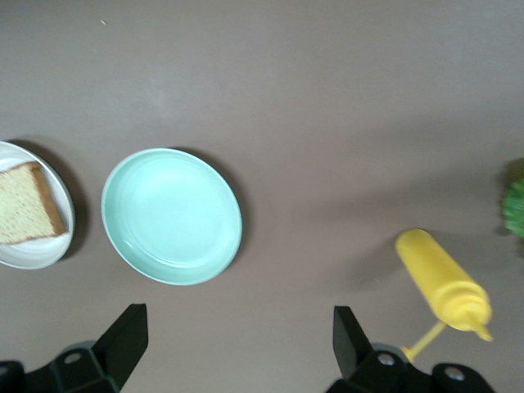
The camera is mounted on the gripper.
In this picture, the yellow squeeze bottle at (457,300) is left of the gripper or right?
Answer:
right
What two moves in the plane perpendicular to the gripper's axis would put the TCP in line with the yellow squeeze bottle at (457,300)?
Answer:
right by 18.6 cm / down by 4.6 cm
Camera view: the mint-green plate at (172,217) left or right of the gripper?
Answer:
left
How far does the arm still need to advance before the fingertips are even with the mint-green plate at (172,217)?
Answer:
about 29.3 cm
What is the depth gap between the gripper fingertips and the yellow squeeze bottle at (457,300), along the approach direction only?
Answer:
about 11.2 cm
